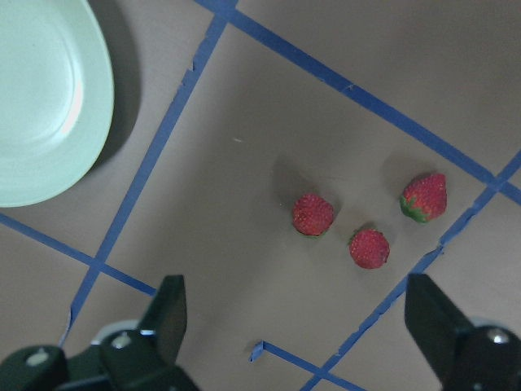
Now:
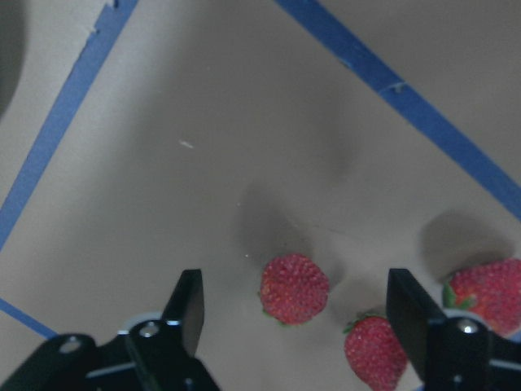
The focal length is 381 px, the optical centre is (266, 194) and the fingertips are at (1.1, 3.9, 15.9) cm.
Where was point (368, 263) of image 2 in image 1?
[354, 193]
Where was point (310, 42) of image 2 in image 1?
[301, 71]
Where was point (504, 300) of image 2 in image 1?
[431, 193]
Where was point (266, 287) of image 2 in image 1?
[297, 214]
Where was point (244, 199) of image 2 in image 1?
[275, 167]
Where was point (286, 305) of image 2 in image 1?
[310, 221]
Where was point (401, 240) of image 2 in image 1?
[371, 175]
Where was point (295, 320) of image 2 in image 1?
[316, 229]
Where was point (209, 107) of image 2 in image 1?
[249, 116]
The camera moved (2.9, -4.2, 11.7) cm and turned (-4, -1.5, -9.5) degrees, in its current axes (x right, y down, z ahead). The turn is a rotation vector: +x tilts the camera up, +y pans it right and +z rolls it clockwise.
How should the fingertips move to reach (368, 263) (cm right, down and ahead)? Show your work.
In image 1: (354, 193)
Lens distortion: small
Corrected for the turn = (354, 193) rotated by (4, 1.5, 9.5) degrees = (366, 182)
Shift in y = 182 - 263 = -81 px
Pixels from centre = 182 - 194 = -12 px
Depth = (focal length × move down - pixels from centre × move ahead) / shift = (381 × (-4.2) - (-12) × 11.7) / (-81) = (-1600.2 - (-140.4)) / (-81) = -1459.8 / (-81) = 18.0 cm
Right of the camera = (x - centre x) × depth / focal length = (368 - 266) × 18.0 / 381 = 4.8 cm
Down from the camera = (y - centre y) × depth / focal length = (263 - 194) × 18.0 / 381 = 3.3 cm
From the fingertips = (right, down, depth) - fingertips = (4.8, 3.3, 18.0) - (1.1, 3.9, 15.9) = (3.7, -0.6, 2.1) cm
If I closed now, would that point be between the fingertips? no
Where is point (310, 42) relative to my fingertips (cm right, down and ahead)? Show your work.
In image 1: (301, 71)
Lens distortion: small, but the shift is too small to rely on once the turn is undone
Depth ≈ 14.1 cm
Right of the camera = (x - centre x) × depth / focal length = (310 - 266) × 14.1 / 381 = 1.6 cm
Down from the camera = (y - centre y) × depth / focal length = (42 - 194) × 14.1 / 381 = -5.6 cm
From the fingertips = (right, down, depth) - fingertips = (1.6, -5.6, 14.1) - (1.1, 3.9, 15.9) = (0.5, -9.5, -1.8) cm
If I closed now, would that point be between the fingertips? no
